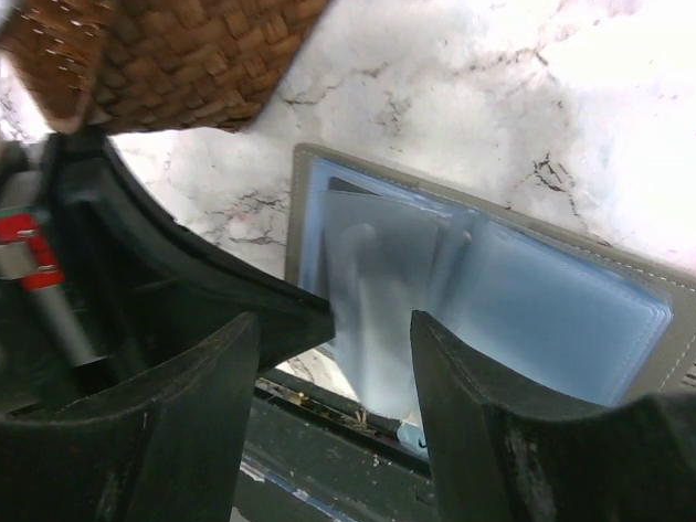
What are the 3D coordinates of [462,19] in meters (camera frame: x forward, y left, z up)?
(0.141, -0.037, 0.079)

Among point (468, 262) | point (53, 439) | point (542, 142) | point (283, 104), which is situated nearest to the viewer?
point (53, 439)

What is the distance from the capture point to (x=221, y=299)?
15.5 cm

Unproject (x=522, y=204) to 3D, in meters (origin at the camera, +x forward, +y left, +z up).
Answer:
(0.148, -0.060, 0.019)

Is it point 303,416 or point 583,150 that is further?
point 303,416

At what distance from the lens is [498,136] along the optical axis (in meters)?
0.15

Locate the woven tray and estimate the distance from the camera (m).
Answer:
(160, 53), 0.129 m

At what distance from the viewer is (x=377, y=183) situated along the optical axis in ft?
0.57

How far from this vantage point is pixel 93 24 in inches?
6.84

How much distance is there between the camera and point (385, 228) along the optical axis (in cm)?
17.4

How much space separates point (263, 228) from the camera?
22.6cm

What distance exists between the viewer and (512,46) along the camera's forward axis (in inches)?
5.32

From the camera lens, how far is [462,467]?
82mm

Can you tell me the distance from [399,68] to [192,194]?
0.15m

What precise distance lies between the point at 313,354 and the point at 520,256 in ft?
0.41

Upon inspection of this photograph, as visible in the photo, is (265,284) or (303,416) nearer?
(265,284)

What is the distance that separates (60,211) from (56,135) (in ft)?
0.14

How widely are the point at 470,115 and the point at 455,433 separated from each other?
10.7 cm
